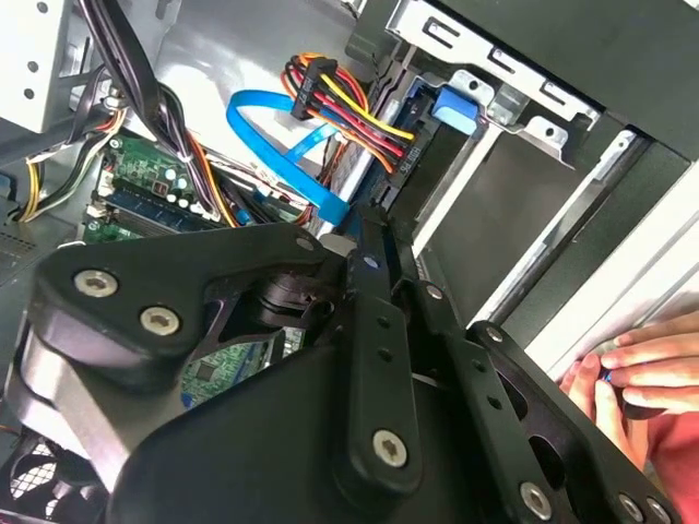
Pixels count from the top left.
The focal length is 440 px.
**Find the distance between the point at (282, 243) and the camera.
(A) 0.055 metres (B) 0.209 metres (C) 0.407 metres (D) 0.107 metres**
D

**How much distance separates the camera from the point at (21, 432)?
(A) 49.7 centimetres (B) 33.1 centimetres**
B

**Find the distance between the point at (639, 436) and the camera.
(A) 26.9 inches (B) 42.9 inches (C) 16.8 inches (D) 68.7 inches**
C

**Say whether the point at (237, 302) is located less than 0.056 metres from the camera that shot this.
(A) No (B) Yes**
A

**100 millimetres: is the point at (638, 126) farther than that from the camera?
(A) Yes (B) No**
A

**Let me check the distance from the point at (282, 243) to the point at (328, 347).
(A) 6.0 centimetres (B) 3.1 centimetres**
B

